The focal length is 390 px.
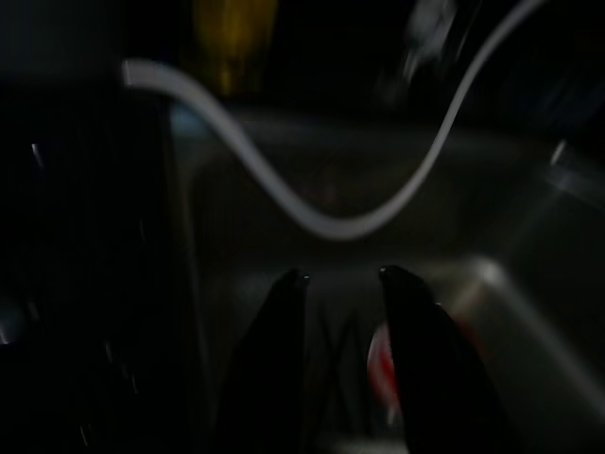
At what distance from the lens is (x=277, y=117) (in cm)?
35.9

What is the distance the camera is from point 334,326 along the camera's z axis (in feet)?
1.495

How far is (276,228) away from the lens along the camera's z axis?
0.413 metres

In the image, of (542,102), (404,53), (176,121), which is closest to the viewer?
(176,121)

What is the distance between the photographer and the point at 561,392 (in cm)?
47.8

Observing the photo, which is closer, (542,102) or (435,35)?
(435,35)

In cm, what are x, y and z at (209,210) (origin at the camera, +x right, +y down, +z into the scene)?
(-9.1, -1.5, 35.7)

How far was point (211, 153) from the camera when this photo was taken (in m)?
0.324

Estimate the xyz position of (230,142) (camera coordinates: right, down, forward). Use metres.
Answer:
(-0.067, -0.073, 0.334)

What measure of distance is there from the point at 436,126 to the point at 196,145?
0.897 ft

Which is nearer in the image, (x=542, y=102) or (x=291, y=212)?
(x=291, y=212)

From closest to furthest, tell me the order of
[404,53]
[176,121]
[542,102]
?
[176,121] < [404,53] < [542,102]

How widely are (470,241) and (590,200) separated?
6.10 inches

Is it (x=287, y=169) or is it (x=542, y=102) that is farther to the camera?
(x=542, y=102)

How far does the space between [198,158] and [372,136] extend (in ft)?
0.602

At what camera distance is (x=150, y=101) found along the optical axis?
0.310 m

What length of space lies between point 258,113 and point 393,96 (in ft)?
0.586

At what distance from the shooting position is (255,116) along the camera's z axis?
0.353m

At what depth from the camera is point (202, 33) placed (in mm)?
343

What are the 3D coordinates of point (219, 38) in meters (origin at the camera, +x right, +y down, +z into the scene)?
(-0.080, -0.171, 0.348)

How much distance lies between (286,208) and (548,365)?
406 mm

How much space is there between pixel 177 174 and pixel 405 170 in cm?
26.8

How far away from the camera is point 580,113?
54.3 centimetres
